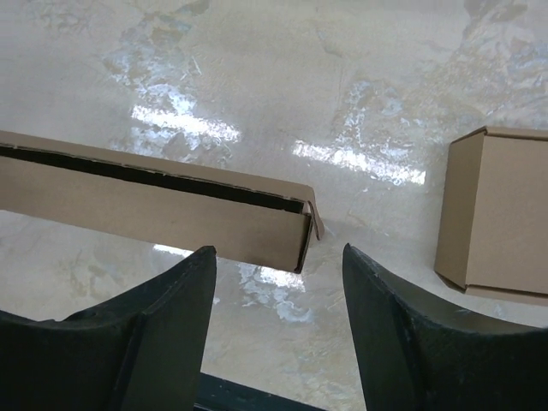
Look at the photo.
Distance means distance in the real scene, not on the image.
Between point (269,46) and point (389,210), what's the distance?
179 millimeters
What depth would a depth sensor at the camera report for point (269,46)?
297 millimeters
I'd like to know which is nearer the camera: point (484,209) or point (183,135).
point (484,209)
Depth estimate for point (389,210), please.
290 millimeters
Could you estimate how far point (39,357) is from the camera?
45 millimeters
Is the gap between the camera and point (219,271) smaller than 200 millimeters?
no
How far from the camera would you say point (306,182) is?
297 millimeters
